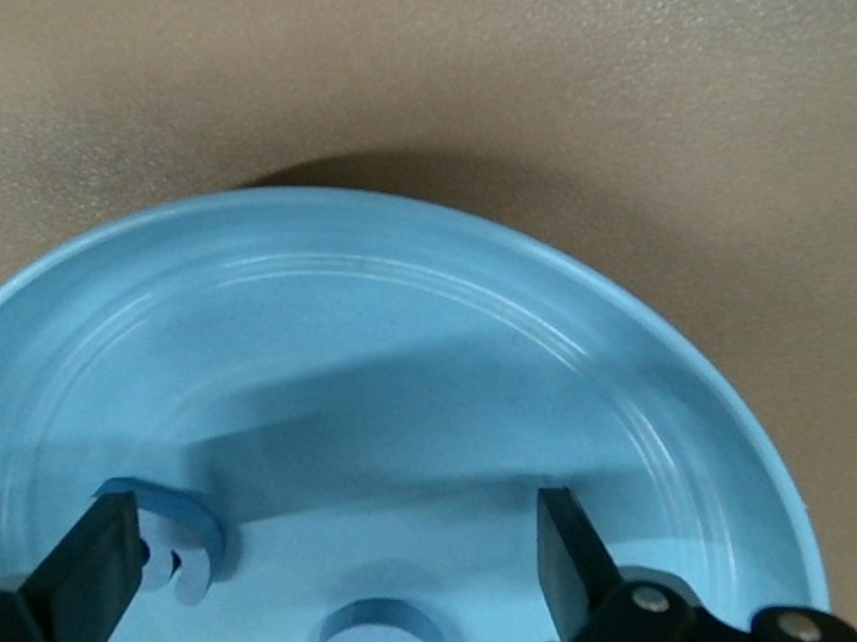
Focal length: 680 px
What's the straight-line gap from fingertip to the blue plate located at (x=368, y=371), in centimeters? 3.8
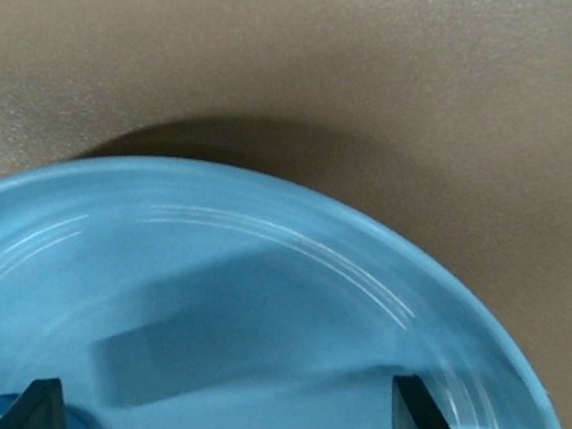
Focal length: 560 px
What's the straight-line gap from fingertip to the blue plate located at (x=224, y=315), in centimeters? 2.8
